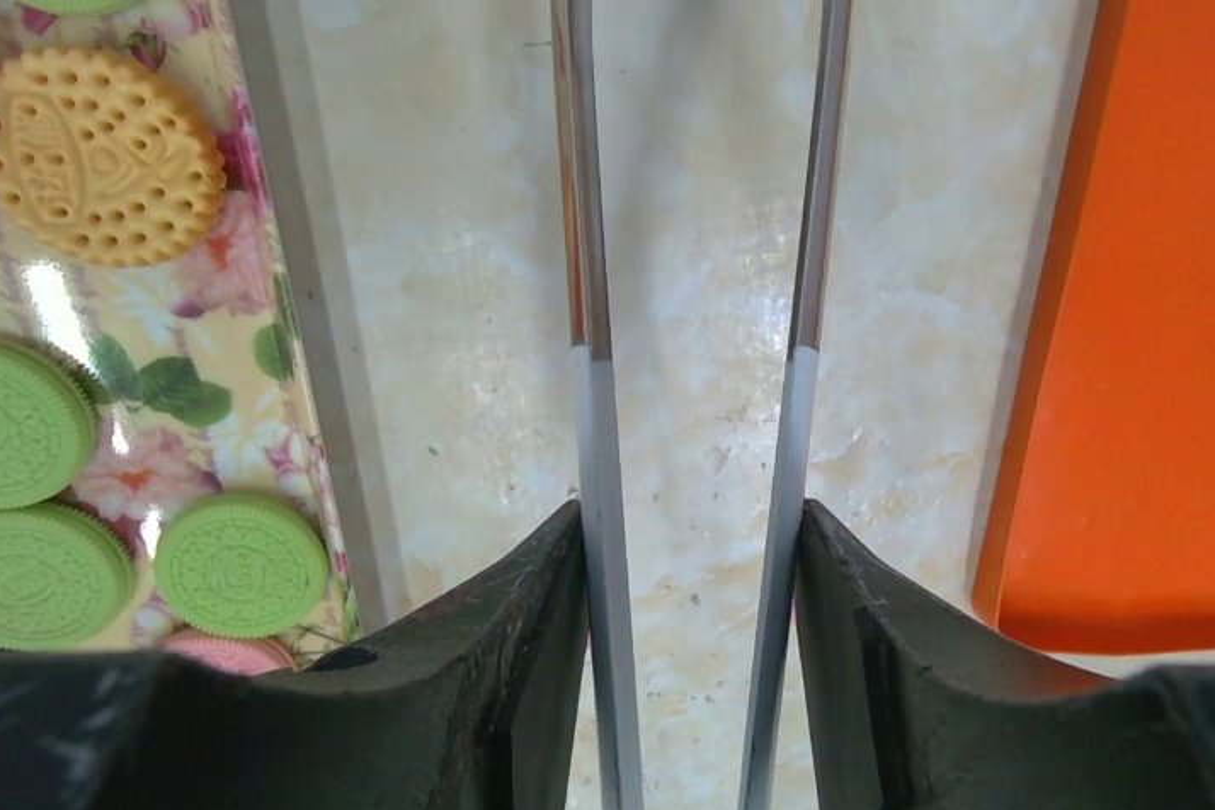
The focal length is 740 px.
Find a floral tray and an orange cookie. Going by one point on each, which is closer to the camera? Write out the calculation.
Floral tray: pixel (176, 332), depth ≈ 19.3 cm
Orange cookie: pixel (106, 148), depth ≈ 16.7 cm
Compare the depths: 16.7 < 19.3
Answer: orange cookie
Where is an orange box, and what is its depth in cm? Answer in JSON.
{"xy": [1212, 514], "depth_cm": 27.5}
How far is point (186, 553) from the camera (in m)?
0.204
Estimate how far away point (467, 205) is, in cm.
19.9
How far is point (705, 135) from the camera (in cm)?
20.3
